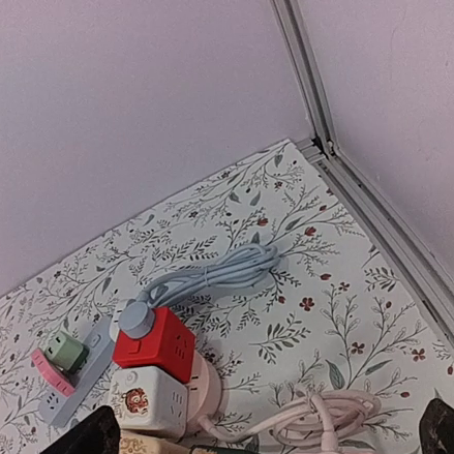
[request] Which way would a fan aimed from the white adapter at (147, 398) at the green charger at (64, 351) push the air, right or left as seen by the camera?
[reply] Left.
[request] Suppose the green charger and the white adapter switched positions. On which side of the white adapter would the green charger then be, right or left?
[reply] Right.
